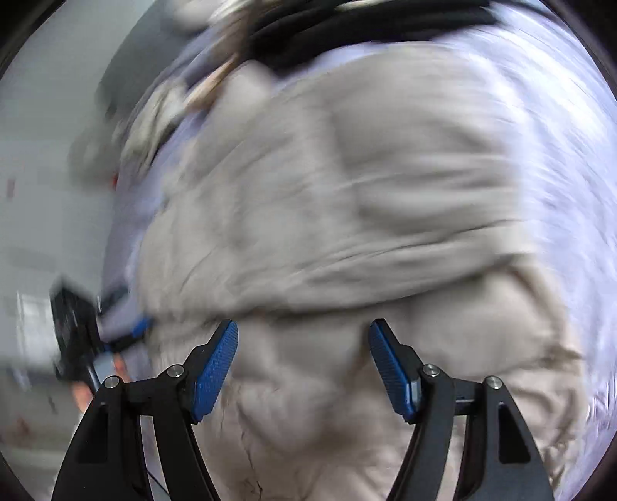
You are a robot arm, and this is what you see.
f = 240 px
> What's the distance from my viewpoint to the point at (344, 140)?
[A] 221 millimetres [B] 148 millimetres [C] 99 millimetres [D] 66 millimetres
[B]
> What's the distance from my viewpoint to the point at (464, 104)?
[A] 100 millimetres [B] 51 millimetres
[A]
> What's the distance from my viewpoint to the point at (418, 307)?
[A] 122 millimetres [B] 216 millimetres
[A]
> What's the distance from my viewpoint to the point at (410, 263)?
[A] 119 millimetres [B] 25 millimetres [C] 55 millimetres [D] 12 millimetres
[A]
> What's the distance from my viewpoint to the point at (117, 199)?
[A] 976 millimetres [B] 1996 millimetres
[A]
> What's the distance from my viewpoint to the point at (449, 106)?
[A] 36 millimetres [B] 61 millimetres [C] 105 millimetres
[C]
